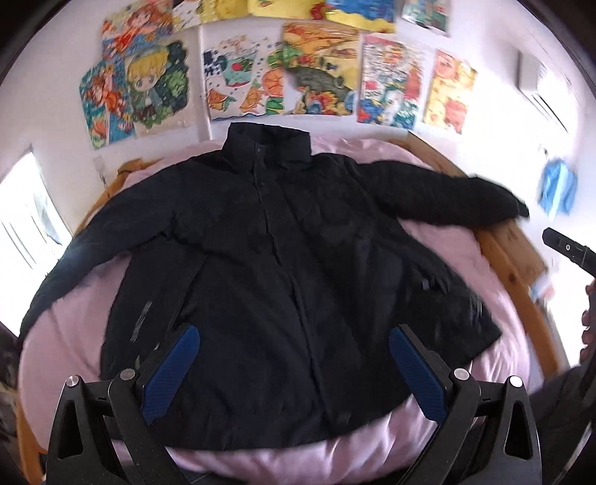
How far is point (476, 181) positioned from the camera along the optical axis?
43.2cm

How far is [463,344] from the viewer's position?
0.203 m

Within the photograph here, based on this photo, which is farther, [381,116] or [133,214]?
[381,116]

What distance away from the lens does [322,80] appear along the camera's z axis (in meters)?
0.603

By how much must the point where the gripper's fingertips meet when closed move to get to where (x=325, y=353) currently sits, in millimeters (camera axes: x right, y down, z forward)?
(32, 62, 103)

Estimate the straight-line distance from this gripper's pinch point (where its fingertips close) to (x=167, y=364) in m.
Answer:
0.075

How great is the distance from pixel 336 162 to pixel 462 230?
1.204 ft

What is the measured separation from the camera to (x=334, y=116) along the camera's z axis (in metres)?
0.711

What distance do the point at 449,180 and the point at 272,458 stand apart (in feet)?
2.173

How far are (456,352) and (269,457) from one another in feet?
0.740

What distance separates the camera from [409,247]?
373 millimetres

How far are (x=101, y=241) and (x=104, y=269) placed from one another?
0.054 meters

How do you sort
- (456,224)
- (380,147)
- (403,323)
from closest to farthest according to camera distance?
(403,323)
(456,224)
(380,147)

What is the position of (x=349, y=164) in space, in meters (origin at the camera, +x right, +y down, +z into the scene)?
(0.146, -0.262, 0.567)

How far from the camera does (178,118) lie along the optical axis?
0.638 m

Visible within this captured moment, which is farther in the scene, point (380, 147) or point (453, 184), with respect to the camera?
point (380, 147)

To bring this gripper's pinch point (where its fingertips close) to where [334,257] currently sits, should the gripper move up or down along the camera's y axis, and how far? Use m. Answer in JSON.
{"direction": "up", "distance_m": 0.043}

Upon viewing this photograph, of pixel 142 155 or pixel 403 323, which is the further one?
pixel 142 155

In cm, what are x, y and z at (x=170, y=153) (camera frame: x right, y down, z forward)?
(-48.1, -42.3, 73.3)

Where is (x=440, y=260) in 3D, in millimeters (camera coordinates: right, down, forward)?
(244, -5, 335)

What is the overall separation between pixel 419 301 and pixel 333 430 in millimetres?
189

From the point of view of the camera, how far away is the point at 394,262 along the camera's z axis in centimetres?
32.6

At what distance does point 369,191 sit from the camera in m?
0.509

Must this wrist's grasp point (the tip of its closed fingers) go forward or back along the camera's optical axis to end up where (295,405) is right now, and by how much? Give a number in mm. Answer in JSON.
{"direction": "forward", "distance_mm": 56}

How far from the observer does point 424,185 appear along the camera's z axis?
48.4 cm

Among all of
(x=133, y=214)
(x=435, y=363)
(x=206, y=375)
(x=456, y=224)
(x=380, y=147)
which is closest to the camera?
(x=435, y=363)

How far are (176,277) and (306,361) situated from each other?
0.660ft
